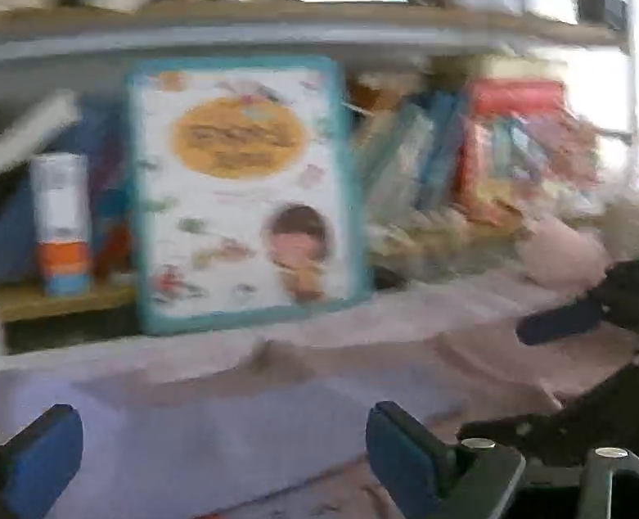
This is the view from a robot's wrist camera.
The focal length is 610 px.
From where the picture was taken, the point at (617, 164) is about 903 mm away.
From where the picture was taken, the point at (83, 505) is about 333 mm away.
From where the picture was taken, the point at (417, 145) is about 787 mm away.
From where the picture was taken, the point at (308, 480) is about 366 mm away.
From where the picture was taken, the point at (506, 494) is about 82 mm away.
From where the picture was taken, the point at (87, 24) is about 517 mm away.
The distance between the lens and the point at (51, 382) is 502 mm.
